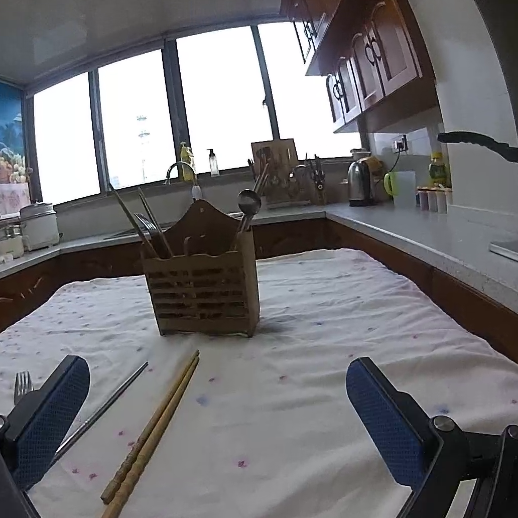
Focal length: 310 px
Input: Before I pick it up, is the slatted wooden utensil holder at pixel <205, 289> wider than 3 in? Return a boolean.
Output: true
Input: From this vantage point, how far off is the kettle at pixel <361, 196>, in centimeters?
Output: 138.1 cm
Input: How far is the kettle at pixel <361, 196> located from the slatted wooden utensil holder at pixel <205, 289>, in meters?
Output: 1.273 m
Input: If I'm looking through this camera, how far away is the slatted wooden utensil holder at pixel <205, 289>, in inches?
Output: 16.2 in
